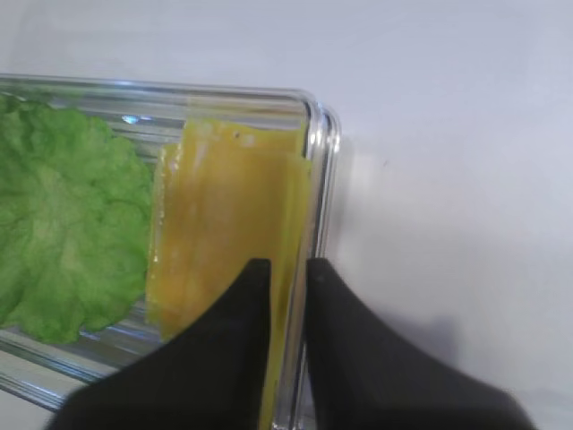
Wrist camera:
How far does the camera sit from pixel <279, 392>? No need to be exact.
162 mm.
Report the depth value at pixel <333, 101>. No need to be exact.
207 mm.
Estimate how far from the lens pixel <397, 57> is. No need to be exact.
197 mm.
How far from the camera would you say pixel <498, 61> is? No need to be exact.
182 mm.
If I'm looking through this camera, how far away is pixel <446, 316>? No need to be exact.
191 mm.
